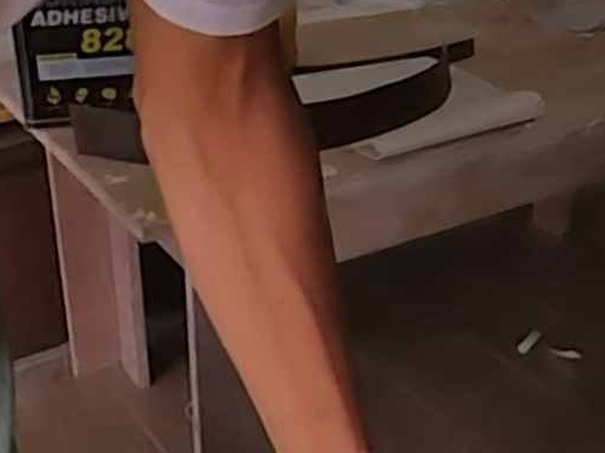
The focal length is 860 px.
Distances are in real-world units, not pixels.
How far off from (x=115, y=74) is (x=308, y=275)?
654 mm

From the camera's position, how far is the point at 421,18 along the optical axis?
162.0 cm

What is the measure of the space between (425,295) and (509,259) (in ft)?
0.586

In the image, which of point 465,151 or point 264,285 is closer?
point 264,285

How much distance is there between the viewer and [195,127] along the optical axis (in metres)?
0.385

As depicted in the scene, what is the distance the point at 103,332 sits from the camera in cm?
143.7

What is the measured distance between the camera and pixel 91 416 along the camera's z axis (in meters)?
1.352

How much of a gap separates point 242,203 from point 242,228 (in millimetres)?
12

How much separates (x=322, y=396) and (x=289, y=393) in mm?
17

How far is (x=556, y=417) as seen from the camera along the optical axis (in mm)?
1390

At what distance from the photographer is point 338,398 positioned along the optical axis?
1.385 feet

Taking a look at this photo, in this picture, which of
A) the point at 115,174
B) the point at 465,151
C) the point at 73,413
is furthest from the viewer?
the point at 73,413

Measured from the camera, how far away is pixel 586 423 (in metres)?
1.354

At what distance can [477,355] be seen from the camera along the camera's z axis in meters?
1.567

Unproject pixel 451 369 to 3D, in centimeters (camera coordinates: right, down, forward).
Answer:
(26.8, 25.5, 155.0)

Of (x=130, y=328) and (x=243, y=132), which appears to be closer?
(x=243, y=132)

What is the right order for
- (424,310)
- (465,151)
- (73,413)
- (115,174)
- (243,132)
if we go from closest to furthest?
(243,132), (115,174), (465,151), (73,413), (424,310)

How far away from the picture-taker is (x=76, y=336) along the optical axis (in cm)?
144.2

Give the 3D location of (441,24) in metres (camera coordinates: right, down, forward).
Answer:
(0.260, -0.380, 1.589)

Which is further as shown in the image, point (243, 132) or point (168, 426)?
point (168, 426)

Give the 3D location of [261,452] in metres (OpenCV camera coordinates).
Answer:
(-0.055, 0.303, 1.174)

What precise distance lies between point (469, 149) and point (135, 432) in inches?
26.61

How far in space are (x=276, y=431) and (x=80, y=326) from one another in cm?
105.2
